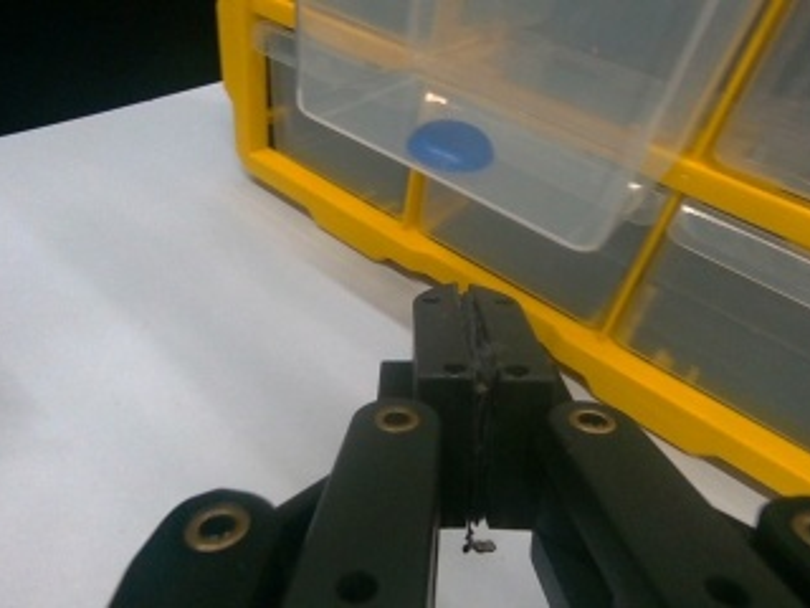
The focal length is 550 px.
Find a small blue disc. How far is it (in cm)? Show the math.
Position in the image: (449, 145)
Edges: (450, 120), (450, 171)
Apparent span = 171 - 120 = 51 px
True span ~ 1.4 cm
Depth = focal length * true span / apparent span = 550 * 1.4 / 51 = 15.1 cm
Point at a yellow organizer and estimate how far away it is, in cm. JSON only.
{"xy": [763, 249], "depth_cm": 19.5}
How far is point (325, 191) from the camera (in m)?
0.33
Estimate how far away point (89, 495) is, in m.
0.20
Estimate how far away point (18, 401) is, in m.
0.23
